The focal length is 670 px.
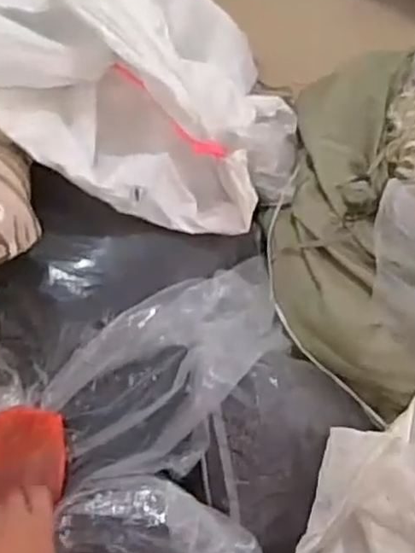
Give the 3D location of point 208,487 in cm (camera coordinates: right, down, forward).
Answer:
(0.2, 27.3, 84.7)

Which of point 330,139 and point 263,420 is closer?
point 263,420

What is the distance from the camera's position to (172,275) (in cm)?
99.4

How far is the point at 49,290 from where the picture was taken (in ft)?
3.075

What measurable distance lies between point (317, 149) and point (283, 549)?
0.606 metres

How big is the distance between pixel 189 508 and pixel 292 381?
219mm

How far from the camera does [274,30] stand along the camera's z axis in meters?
1.612

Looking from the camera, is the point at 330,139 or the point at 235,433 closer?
the point at 235,433

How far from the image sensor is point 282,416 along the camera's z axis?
2.743 feet

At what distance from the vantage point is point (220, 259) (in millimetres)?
1031

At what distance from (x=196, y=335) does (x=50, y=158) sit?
1.015 feet

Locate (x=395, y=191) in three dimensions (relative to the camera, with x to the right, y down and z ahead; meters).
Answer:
(0.275, -0.121, 0.974)

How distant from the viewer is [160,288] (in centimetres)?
97.8

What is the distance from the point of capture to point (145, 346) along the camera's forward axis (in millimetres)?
939

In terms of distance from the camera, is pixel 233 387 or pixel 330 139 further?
pixel 330 139

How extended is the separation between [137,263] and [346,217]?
0.314 metres

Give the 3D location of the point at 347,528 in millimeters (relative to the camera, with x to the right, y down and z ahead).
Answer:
(165, 297, 753)

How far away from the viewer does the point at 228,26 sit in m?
1.231

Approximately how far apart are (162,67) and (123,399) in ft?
1.506

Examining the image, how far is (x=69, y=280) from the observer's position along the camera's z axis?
0.955 m

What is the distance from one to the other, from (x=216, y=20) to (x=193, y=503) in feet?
2.752
